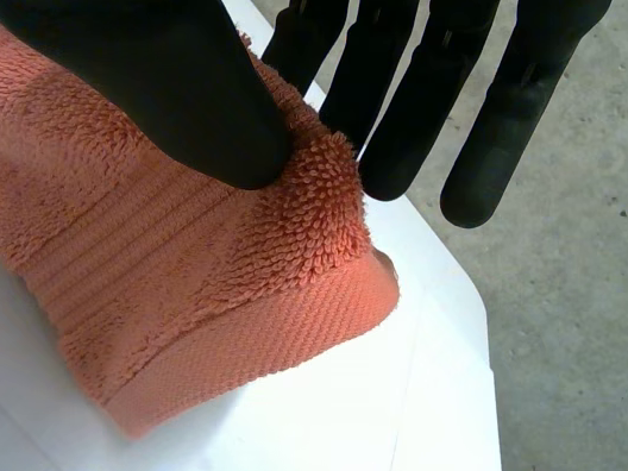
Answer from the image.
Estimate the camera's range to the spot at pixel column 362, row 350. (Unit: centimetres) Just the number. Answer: 33.2
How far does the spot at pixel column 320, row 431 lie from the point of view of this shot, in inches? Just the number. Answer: 10.1
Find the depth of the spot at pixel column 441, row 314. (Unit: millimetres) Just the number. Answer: 493
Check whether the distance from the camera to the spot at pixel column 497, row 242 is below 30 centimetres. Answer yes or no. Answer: No
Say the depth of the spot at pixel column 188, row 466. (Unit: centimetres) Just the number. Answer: 19.0
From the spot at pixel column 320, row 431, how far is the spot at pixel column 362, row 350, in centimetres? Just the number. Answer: 8.5
